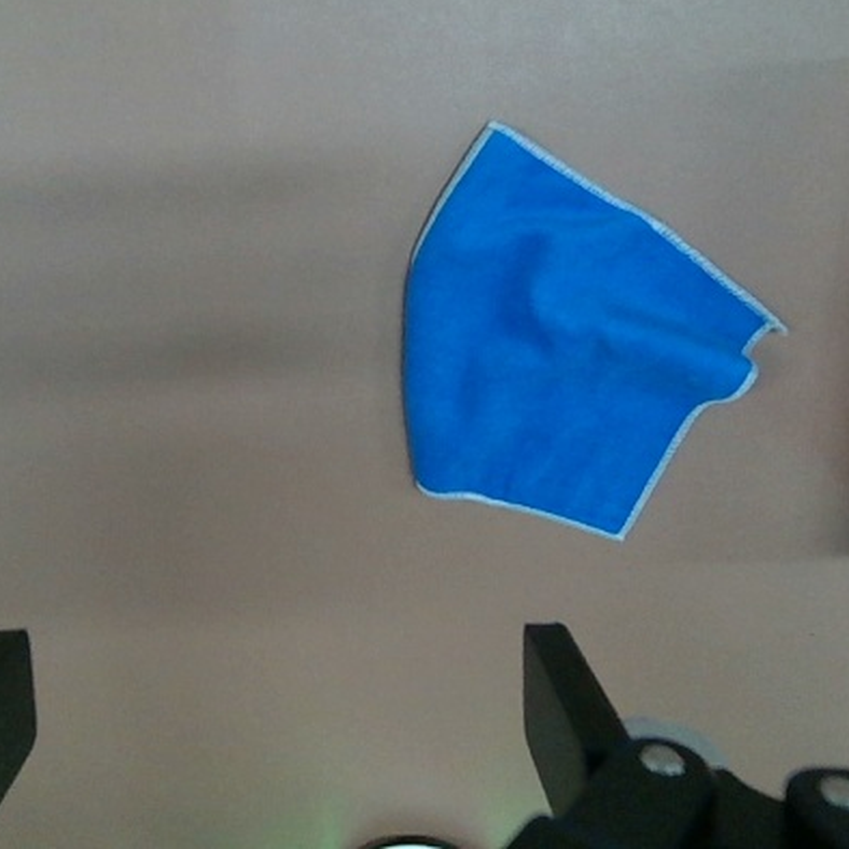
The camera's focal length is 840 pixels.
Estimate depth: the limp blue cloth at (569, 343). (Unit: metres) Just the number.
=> 0.527
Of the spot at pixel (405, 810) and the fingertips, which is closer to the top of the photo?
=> the fingertips
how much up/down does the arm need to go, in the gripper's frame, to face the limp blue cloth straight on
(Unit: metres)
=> 0.012 up
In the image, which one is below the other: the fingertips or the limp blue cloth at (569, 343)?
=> the fingertips
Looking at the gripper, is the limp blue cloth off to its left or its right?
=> right
